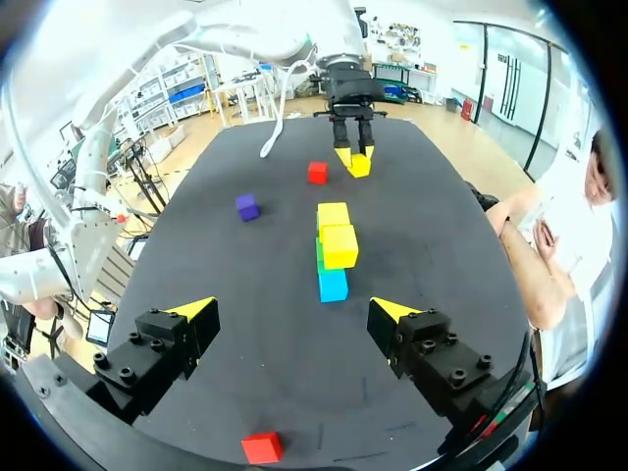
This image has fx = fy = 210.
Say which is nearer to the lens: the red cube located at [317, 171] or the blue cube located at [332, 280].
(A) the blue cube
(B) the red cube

A

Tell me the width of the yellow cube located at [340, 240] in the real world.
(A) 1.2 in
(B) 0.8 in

A

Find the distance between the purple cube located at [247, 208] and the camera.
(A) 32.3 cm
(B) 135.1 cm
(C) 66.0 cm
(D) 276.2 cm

A

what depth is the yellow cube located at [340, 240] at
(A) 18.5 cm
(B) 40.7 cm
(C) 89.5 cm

A

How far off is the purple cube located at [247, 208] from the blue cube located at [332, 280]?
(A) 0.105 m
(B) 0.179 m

B

